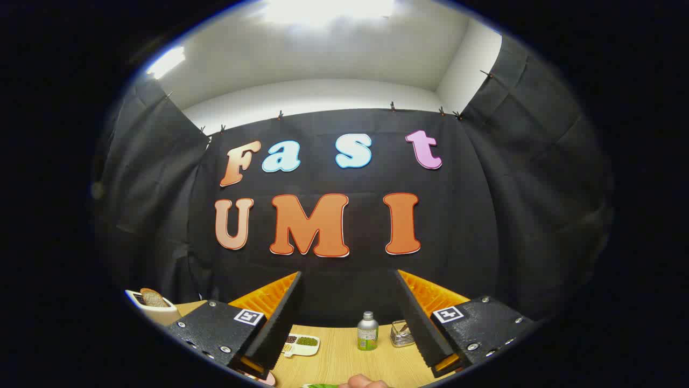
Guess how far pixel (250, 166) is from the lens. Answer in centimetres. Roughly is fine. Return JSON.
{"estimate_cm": 101}
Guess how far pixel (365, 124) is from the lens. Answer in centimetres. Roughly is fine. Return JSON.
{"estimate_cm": 114}
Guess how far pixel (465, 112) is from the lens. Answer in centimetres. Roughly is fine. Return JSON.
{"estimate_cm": 116}
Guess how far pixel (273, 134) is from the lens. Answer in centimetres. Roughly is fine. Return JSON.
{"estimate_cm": 111}
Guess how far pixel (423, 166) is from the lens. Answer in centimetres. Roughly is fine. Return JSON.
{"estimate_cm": 97}
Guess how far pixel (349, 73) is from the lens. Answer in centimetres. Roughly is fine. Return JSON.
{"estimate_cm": 223}
